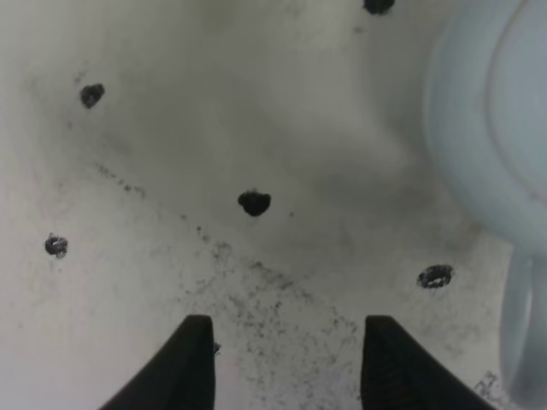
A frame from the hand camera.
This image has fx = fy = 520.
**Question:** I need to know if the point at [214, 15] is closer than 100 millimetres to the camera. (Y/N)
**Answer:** N.

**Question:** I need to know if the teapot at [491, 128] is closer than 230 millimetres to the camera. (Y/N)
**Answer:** Y.

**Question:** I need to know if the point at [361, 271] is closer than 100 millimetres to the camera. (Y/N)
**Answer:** N.

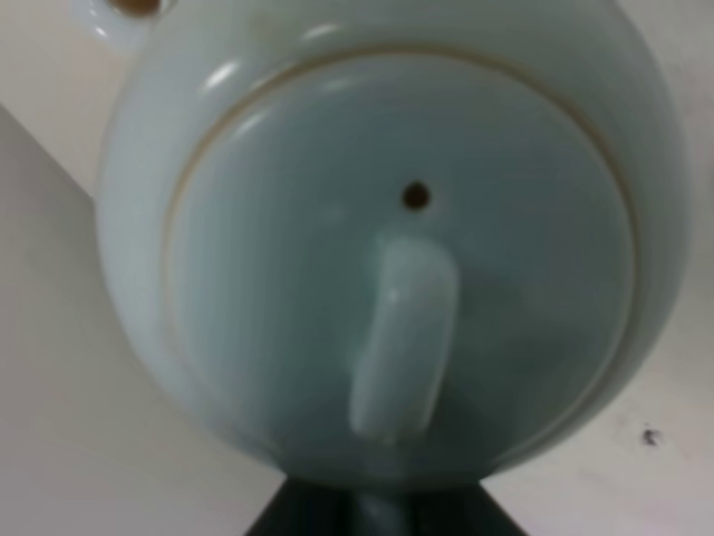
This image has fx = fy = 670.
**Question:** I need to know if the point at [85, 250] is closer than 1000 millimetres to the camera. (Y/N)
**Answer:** Y.

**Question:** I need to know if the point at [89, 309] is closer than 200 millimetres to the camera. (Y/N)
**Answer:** N.

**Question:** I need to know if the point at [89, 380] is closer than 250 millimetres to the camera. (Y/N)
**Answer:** N.

